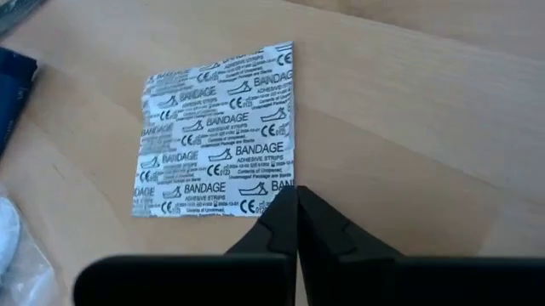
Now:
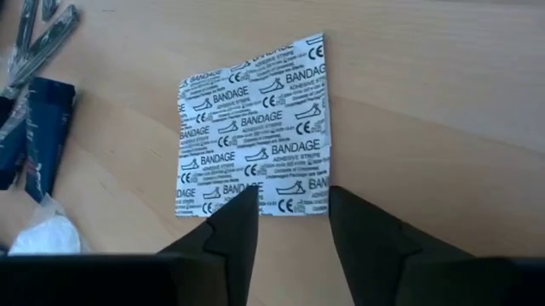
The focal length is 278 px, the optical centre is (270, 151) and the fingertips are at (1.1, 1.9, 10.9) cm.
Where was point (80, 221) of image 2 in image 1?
[24, 205]
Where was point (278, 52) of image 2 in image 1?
[247, 55]
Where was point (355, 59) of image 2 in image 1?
[320, 69]
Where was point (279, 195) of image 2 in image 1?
[242, 195]
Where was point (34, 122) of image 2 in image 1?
out of view
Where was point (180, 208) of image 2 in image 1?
[137, 208]
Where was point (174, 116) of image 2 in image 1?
[140, 109]
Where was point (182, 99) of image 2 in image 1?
[147, 96]
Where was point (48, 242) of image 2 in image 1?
out of view
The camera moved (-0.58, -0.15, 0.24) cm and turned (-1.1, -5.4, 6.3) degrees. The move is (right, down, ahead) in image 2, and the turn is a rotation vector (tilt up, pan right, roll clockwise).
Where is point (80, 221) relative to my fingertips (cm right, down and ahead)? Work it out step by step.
In image 1: (24, 205)
Lens distortion: small
Corrected for the turn = (24, 205) rotated by (1.1, 5.4, -6.3) degrees = (74, 219)
Disparity in x = 74 - 80 = -6 px, too small to triangulate
Depth by eye: about 19.5 cm
Right of the camera: about -13.5 cm
Down from the camera: about 5.0 cm
From the fingertips = (right, down, depth) - fingertips = (-13.5, 5.0, 19.5) - (1.1, 1.9, 10.9) = (-14.6, 3.1, 8.6) cm
Between the fingers? no
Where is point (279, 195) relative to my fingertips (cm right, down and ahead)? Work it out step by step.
In image 1: (242, 195)
Lens distortion: small
Corrected for the turn = (242, 195) rotated by (1.1, 5.4, -6.3) degrees = (273, 191)
Disparity in x = 273 - 279 = -6 px, too small to triangulate
Depth by eye: about 11.9 cm
Right of the camera = (x - centre x) * depth / focal length = (279 - 270) * 11.9 / 278 = 0.4 cm
Down from the camera = (y - centre y) * depth / focal length = (195 - 151) * 11.9 / 278 = 1.9 cm
From the fingertips = (right, down, depth) - fingertips = (0.4, 1.9, 11.9) - (1.1, 1.9, 10.9) = (-0.7, 0.0, 1.0) cm
Between the fingers? maybe
